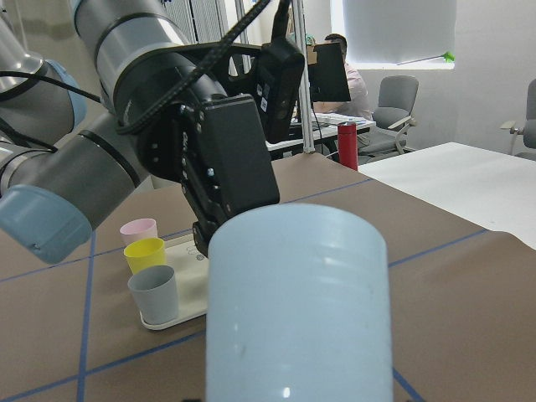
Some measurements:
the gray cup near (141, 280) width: 6.9cm
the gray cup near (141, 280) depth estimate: 66.9cm
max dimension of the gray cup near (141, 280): 9.9cm
